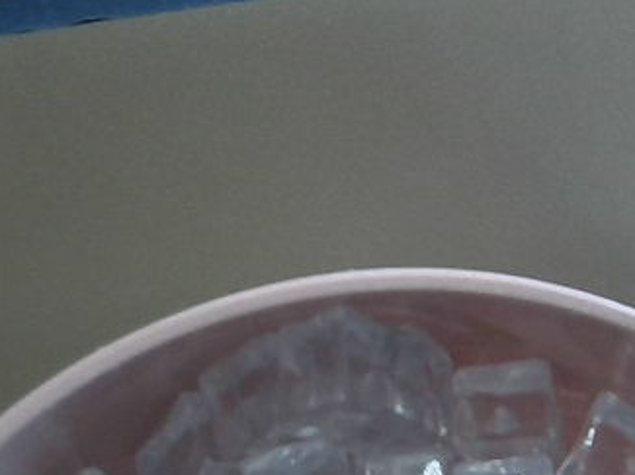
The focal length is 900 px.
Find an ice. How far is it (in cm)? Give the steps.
Pixel: (507, 417)
Opposite edges: (455, 411), (558, 407)
Size in pixels = sqrt((558 - 455)^2 + (411 - 407)^2) = 103 px
Actual size ≈ 2.3 cm
Depth = focal length * actual size / size in pixels = 900 * 2.3 / 103 = 20.1 cm
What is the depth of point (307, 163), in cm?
24.3
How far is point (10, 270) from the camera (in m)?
0.237
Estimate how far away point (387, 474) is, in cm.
18.8
